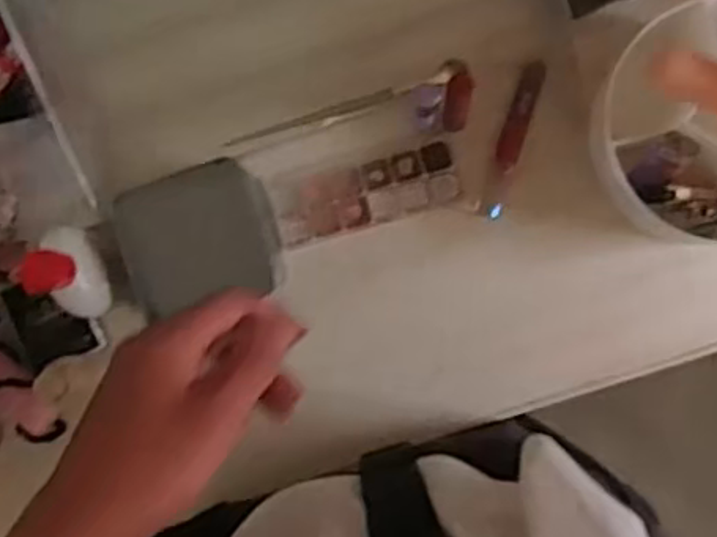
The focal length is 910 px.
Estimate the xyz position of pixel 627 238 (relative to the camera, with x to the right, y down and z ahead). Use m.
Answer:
(0.177, -0.020, 0.598)

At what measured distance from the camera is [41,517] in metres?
0.376

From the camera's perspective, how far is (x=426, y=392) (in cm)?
61.9

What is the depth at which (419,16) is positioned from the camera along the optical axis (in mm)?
657

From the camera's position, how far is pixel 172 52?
2.219 ft

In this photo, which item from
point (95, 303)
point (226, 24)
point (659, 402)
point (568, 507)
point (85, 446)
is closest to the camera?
point (85, 446)

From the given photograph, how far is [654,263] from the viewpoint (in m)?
0.592

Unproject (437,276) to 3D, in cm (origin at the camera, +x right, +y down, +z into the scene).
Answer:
(5.3, 0.5, 61.8)

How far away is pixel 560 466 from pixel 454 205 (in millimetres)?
210

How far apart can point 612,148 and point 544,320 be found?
134 millimetres

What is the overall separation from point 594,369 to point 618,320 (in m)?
0.036

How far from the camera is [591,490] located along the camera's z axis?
0.464 metres

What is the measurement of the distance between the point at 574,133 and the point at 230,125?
0.856 feet

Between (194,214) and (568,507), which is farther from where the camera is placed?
(194,214)

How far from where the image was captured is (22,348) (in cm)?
62.5

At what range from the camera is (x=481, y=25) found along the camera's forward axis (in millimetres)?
631

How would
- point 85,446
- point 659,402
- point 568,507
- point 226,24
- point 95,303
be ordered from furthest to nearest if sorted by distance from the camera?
point 659,402
point 226,24
point 95,303
point 568,507
point 85,446

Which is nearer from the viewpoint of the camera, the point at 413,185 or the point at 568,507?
the point at 568,507

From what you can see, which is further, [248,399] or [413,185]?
[413,185]

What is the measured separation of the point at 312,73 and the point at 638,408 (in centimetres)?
73.8

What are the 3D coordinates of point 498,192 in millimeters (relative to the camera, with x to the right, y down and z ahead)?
(95, -51, 613)

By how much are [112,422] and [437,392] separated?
0.278 meters

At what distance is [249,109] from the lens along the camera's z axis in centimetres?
69.8
